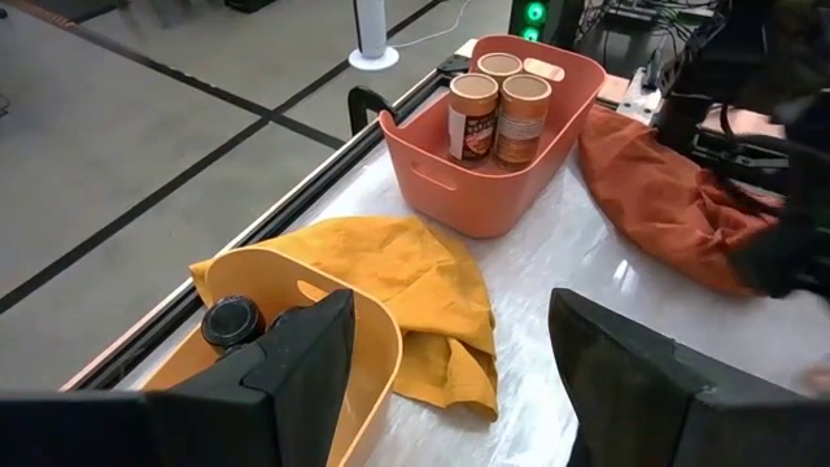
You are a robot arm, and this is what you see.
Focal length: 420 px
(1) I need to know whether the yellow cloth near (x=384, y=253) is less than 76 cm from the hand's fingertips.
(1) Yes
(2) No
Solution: 1
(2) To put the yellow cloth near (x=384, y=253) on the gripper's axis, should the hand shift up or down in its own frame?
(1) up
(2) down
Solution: 2
